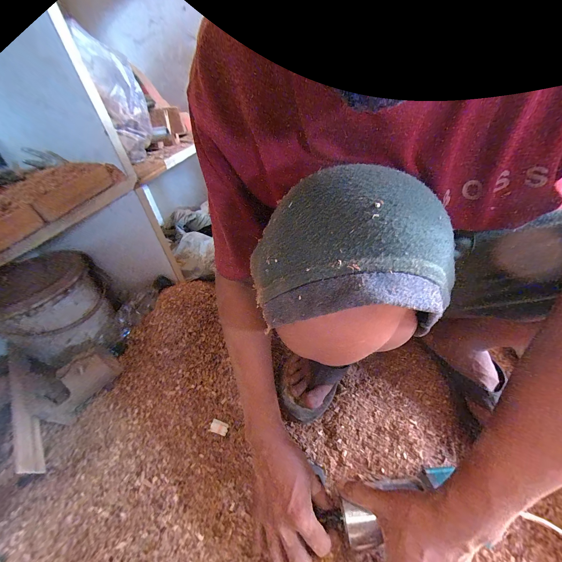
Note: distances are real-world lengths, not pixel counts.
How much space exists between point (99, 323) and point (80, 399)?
0.541ft

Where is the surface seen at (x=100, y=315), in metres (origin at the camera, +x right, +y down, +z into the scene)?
(-0.412, 0.079, 0.538)

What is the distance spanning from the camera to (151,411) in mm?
432

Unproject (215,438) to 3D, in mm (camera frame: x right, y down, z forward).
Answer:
(-112, 271, 405)

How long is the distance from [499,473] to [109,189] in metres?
0.58

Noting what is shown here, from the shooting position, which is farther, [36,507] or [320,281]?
[36,507]

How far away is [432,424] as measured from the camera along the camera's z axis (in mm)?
409

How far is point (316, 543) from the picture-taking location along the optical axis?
261 mm

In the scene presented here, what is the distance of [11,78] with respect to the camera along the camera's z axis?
36.2cm

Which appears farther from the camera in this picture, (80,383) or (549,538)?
(80,383)

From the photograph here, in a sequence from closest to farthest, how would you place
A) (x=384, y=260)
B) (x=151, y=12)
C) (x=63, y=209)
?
(x=384, y=260), (x=63, y=209), (x=151, y=12)

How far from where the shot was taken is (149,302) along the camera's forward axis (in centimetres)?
54.3

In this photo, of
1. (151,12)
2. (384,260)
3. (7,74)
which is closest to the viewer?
(384,260)

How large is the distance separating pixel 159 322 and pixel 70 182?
0.820ft

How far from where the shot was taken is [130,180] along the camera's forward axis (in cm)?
39.6

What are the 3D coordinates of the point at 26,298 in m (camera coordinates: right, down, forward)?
(-0.439, 0.030, 0.408)

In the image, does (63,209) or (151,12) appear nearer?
(63,209)

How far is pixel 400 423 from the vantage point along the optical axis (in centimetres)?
41.2

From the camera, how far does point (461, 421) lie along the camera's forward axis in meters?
0.40

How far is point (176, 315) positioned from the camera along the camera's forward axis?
0.45 metres

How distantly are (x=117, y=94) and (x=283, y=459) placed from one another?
59.7 centimetres

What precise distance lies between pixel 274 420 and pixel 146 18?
1.00 meters

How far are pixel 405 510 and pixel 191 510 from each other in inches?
11.29
